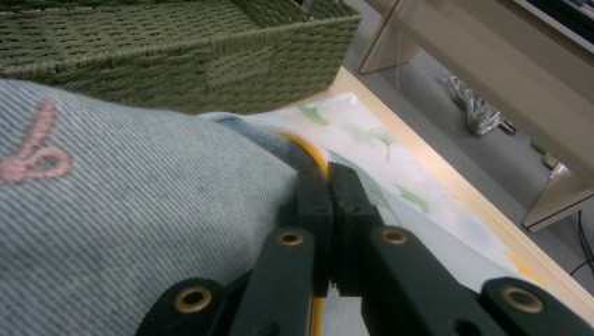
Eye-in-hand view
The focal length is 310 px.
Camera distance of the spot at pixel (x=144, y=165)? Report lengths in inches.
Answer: Approx. 3.0 in.
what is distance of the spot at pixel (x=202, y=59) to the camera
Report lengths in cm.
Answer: Approx. 27.0 cm.
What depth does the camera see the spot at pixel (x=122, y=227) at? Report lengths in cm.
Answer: Approx. 7.1 cm.
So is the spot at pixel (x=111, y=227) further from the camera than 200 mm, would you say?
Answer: No.
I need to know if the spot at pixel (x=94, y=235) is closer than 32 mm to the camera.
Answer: No.
